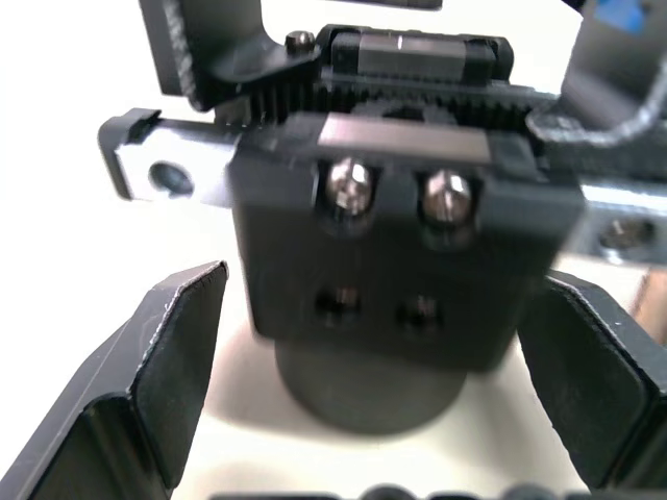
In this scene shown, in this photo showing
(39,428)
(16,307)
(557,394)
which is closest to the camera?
(39,428)

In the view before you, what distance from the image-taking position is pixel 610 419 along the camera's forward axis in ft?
0.208

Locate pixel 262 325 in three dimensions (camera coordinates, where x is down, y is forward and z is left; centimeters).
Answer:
(1.2, 6.4, 1.1)

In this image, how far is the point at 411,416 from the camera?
9.0 cm

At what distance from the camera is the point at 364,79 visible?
7.1 centimetres

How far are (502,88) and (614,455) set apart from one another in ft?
0.200

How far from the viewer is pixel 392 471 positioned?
0.086 meters

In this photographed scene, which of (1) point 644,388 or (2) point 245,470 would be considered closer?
(1) point 644,388

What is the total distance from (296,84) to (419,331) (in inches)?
1.72

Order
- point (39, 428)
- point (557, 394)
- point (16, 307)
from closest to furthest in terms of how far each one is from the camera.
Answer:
point (39, 428) → point (557, 394) → point (16, 307)

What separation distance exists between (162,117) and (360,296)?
0.042m

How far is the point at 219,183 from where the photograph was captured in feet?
0.199

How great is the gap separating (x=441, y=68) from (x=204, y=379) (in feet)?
0.245

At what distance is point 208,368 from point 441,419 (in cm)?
5.3

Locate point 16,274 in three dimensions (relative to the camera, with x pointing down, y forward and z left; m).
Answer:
(0.009, 0.122, 0.094)

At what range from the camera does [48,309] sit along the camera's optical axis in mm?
112

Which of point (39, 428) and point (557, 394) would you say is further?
point (557, 394)

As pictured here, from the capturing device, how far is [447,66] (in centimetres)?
6.9

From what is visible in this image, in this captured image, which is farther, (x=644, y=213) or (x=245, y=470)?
(x=245, y=470)

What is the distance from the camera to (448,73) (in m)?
0.070

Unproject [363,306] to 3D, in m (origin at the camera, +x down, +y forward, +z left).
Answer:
(0.009, 0.061, -0.005)

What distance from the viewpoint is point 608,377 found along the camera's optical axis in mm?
64
